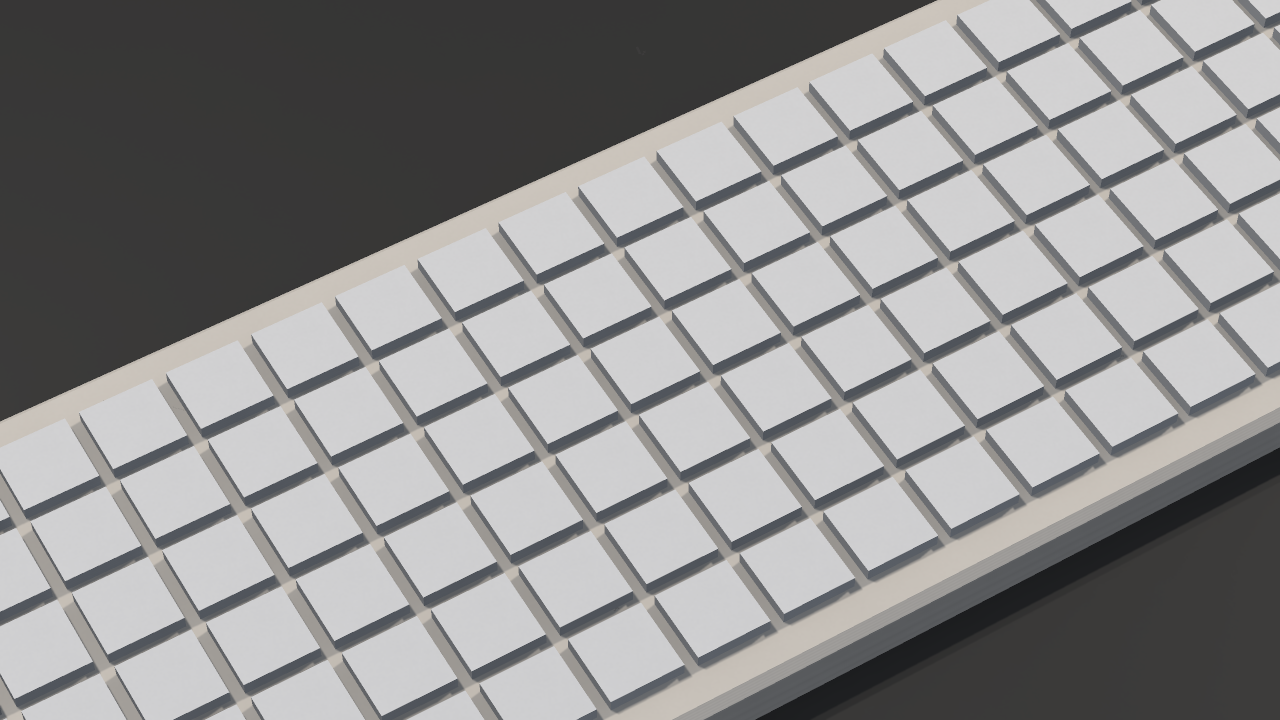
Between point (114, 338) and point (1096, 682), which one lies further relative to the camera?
point (114, 338)

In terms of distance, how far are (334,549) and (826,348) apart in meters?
0.107

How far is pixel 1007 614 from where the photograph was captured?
642mm

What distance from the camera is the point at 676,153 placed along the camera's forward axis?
691 mm

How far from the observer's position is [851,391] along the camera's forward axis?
0.655m

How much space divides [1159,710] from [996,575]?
40 millimetres

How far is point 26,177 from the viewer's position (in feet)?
2.326

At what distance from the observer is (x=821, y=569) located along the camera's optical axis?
0.628 meters

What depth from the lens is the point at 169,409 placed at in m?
0.651

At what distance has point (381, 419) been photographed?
25.57 inches

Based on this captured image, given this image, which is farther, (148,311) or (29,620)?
(148,311)

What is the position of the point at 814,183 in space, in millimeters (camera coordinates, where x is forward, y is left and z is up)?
(686, -36, 37)

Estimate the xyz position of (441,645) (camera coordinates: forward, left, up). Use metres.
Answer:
(0.622, 0.038, -0.054)

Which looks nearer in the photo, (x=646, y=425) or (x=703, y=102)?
(x=646, y=425)

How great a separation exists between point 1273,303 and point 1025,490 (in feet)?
0.226

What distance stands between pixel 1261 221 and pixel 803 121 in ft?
0.321

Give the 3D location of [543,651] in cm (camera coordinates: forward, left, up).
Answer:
(61.7, 1.8, -5.5)

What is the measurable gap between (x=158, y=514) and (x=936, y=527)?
0.151 metres

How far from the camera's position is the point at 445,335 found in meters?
0.662

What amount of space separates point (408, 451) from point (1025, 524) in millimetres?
121

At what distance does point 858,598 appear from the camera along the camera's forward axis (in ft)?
2.060
